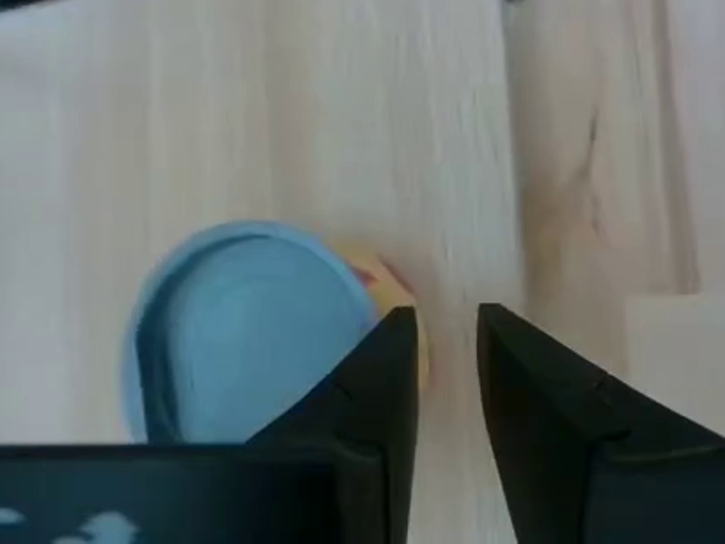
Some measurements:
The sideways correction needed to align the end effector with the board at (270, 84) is 44 mm to the left.
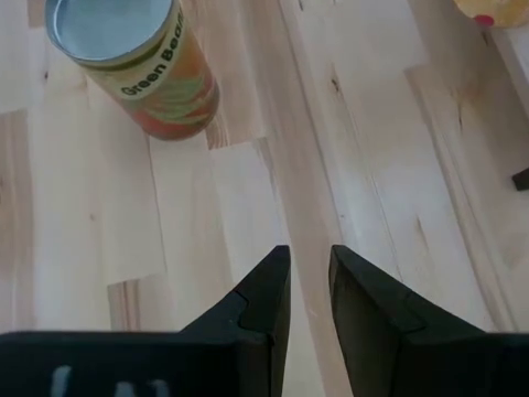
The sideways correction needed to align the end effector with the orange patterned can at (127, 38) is 84 mm to the left.
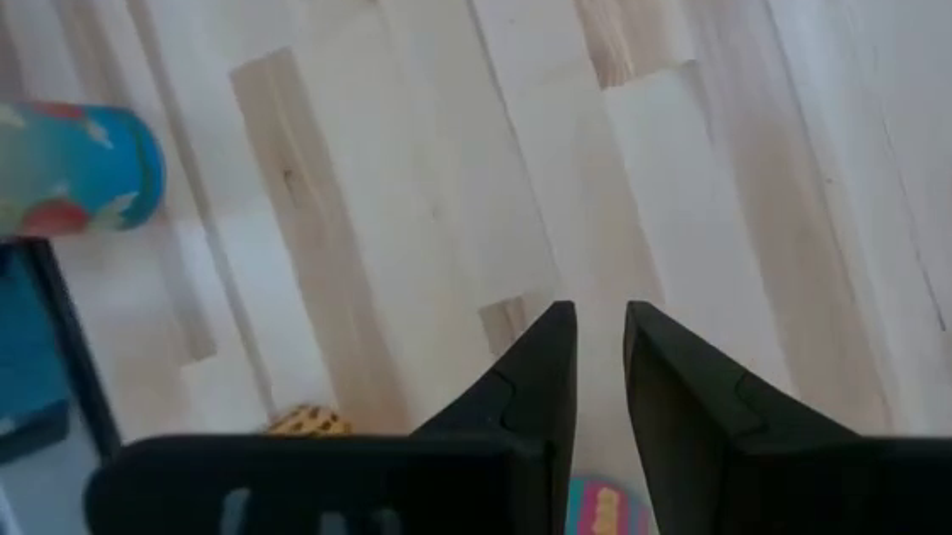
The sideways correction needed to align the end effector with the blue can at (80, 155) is 226 mm to the left.
